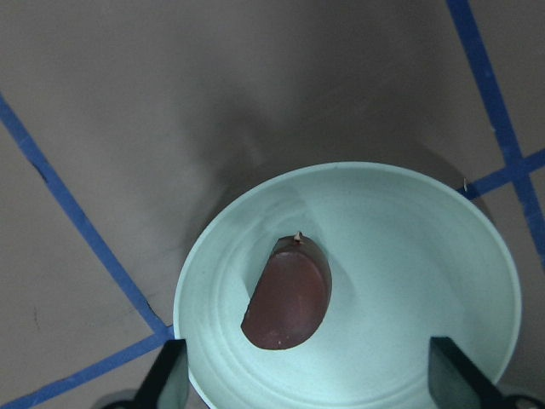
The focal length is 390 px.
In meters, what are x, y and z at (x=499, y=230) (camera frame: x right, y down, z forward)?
(0.133, 0.016, 0.235)

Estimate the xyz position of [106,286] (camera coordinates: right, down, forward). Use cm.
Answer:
(-10.8, 5.3, 25.2)

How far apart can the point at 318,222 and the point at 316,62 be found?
89mm

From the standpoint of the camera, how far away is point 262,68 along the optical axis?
0.690ft

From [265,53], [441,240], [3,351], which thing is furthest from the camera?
[3,351]

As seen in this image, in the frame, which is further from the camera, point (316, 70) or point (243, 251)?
point (243, 251)

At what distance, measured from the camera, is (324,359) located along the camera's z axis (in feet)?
0.857

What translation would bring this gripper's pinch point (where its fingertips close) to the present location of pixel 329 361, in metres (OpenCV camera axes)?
(0.023, 0.046, 0.101)

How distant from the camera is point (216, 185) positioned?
0.230 meters

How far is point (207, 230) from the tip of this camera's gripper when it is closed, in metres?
0.082

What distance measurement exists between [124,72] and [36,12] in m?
0.053

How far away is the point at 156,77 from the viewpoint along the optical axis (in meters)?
0.213

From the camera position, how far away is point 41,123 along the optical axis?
0.222 m

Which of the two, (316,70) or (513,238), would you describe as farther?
(513,238)

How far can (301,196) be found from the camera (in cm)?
22.3

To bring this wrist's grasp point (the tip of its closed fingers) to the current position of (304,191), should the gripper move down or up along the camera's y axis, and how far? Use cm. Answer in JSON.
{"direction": "up", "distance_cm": 6.5}

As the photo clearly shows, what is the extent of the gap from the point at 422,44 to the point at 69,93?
0.192m

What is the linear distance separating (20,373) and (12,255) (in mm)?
92

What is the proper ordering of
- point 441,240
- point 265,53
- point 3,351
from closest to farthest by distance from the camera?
point 265,53 < point 441,240 < point 3,351

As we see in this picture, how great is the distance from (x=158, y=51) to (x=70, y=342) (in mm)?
199

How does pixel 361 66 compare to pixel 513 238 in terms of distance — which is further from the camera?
pixel 513 238

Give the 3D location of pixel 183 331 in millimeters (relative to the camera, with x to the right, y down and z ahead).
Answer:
(-55, 76, 233)

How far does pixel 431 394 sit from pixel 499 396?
0.037 m

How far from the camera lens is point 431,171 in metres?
0.225

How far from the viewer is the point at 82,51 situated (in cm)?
21.0

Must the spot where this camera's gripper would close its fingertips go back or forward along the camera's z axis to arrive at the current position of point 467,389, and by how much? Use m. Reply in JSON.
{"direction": "back", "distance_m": 0.045}

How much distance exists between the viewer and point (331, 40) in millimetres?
205
